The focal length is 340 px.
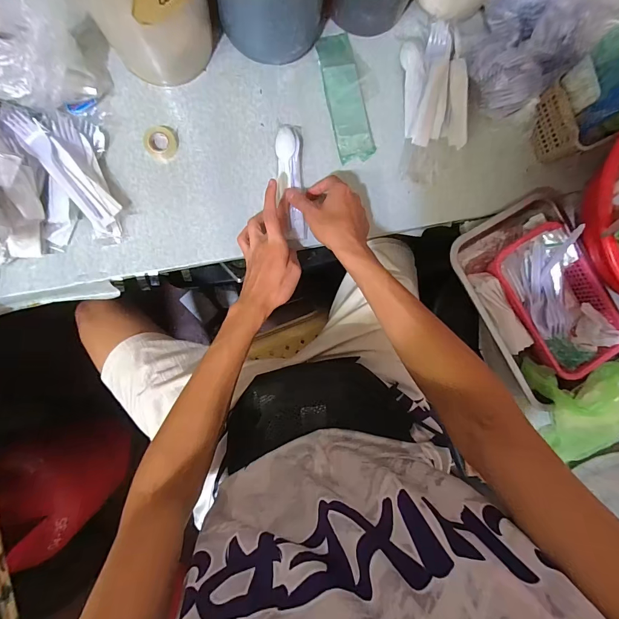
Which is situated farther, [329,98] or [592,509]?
[329,98]

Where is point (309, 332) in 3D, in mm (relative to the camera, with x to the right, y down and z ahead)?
(-1, 44, 642)

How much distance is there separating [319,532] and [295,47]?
1.947ft

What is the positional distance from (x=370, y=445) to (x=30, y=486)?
86.6 cm

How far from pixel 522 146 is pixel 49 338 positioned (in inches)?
42.91

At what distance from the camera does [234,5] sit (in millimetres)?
449

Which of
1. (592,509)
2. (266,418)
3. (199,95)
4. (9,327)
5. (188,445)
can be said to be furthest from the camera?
(9,327)

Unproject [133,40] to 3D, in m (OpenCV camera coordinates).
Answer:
(-0.229, -0.351, 0.445)

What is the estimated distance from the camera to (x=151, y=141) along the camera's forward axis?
50.5 centimetres

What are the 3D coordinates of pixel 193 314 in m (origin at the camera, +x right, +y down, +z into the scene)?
(-0.407, 0.018, 1.202)

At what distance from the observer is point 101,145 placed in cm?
49.5

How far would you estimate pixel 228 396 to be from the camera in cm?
42.1

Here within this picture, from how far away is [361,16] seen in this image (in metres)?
0.508

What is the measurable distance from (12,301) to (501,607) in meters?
0.654

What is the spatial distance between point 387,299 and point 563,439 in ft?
1.375

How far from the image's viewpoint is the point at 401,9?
1.715 ft

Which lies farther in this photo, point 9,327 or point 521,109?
point 9,327

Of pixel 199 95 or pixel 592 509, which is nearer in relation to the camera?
pixel 592 509

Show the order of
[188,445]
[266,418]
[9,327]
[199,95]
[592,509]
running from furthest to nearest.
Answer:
[9,327]
[199,95]
[266,418]
[188,445]
[592,509]

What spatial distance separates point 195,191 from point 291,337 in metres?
0.293

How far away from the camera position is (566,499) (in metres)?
0.244

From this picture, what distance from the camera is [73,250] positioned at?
50.0 centimetres

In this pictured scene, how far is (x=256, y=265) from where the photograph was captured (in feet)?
1.579
